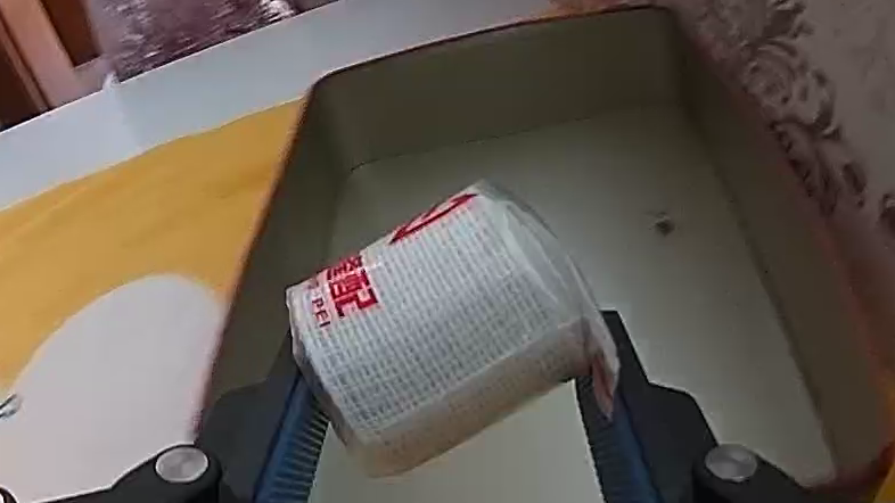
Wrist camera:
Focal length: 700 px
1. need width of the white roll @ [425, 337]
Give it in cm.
4.1 cm.
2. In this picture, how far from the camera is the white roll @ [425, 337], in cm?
9.5 cm.
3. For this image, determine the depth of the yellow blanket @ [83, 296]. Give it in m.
0.325 m.
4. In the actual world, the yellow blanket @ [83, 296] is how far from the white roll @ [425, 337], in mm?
304 mm.
